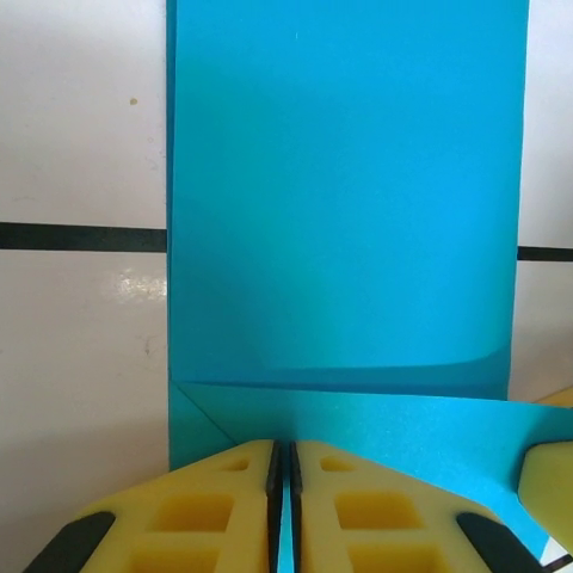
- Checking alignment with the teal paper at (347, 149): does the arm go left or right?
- Right
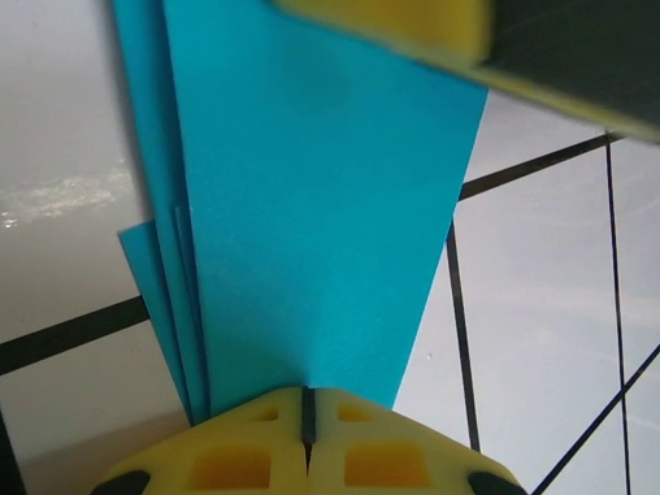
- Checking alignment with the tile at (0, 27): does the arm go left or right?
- Left
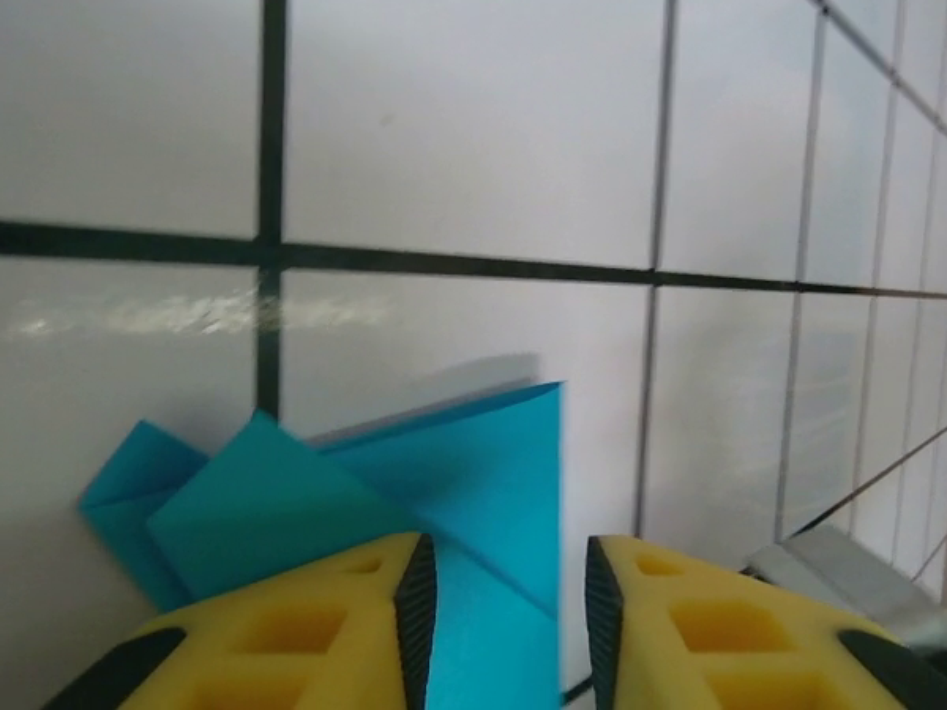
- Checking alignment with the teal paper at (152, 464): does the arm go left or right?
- Left
